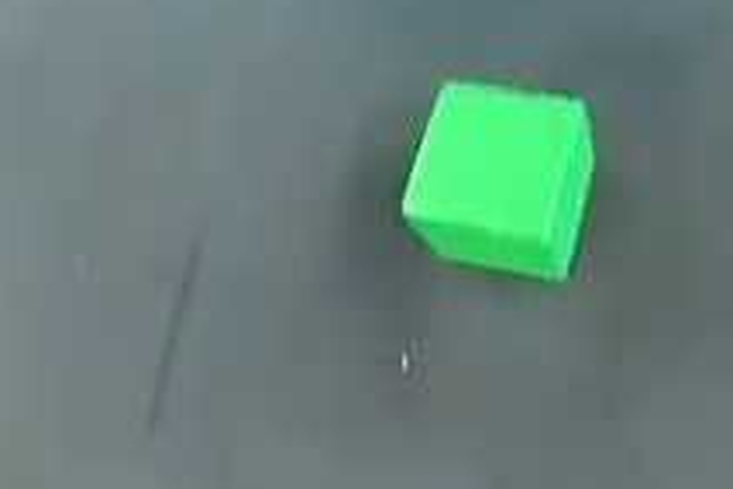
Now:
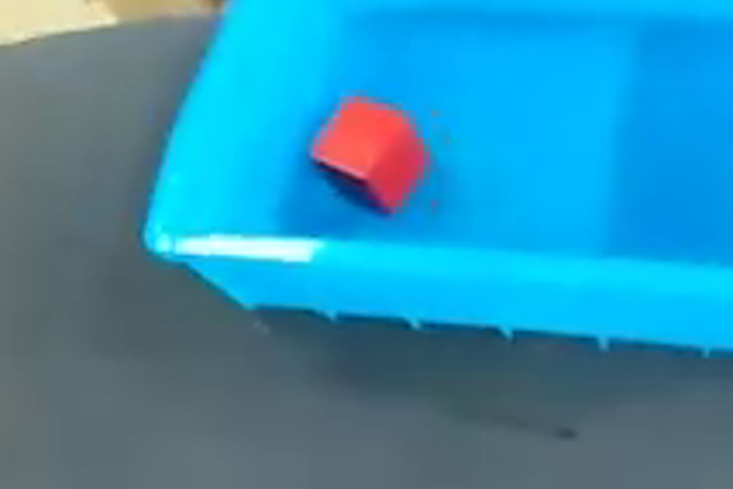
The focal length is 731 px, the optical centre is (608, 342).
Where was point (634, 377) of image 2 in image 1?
out of view
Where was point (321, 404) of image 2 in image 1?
out of view
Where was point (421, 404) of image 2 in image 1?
out of view
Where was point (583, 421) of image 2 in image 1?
out of view
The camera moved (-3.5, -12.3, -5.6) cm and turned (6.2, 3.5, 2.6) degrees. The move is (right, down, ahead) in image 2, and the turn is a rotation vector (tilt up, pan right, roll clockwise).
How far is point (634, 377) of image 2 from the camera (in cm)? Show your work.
In image 1: out of view, so can't triangulate
Estimated depth ~ 24.8 cm
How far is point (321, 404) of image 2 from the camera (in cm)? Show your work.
In image 1: out of view, so can't triangulate
Estimated depth ~ 25.0 cm
